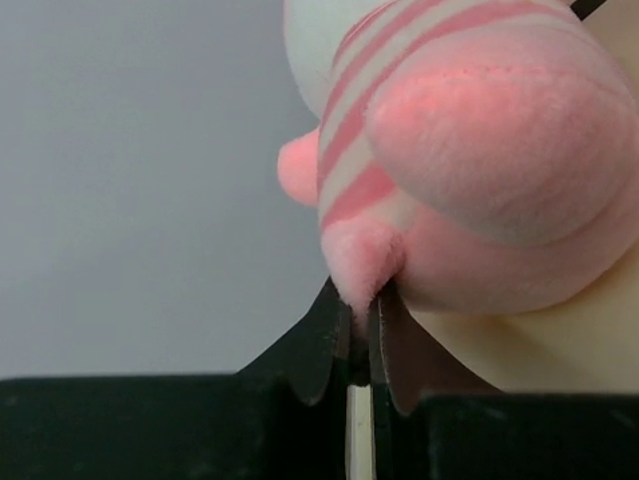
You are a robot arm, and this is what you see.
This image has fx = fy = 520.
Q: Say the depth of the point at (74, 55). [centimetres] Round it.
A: 37
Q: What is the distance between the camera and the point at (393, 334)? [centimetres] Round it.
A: 10
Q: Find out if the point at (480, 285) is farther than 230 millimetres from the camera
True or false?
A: False.
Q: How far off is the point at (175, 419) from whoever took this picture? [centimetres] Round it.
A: 3
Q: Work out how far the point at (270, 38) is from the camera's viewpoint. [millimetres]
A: 399
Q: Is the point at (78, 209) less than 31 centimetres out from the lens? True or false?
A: False.
